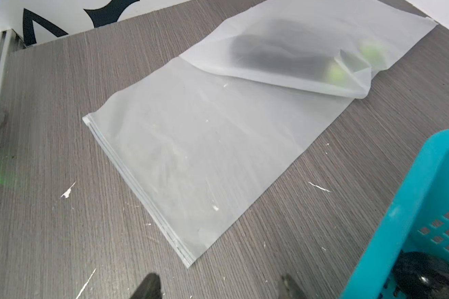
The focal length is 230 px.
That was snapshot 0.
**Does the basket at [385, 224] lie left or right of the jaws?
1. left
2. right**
2. right

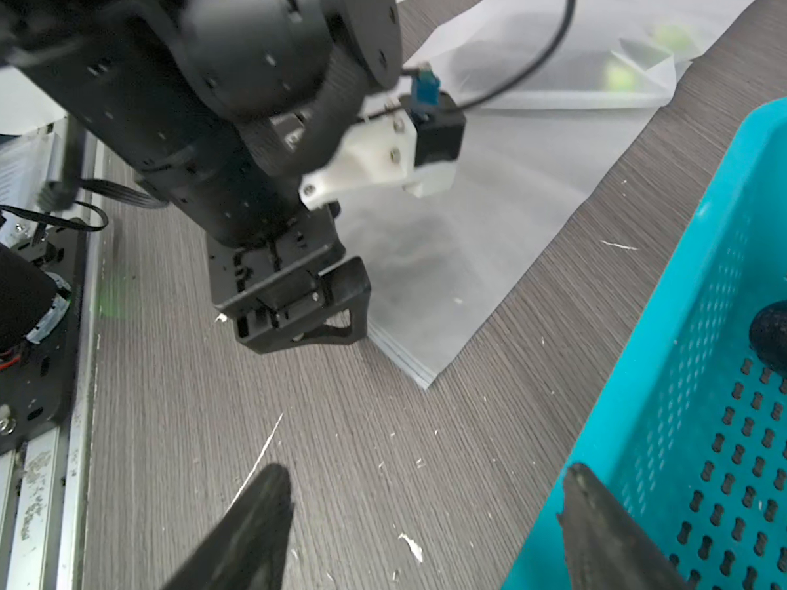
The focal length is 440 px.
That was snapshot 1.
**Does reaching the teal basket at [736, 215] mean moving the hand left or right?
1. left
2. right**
2. right

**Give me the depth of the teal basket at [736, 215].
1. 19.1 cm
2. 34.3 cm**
1. 19.1 cm

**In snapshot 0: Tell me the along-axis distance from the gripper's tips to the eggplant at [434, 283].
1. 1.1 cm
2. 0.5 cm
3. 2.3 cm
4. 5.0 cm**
4. 5.0 cm

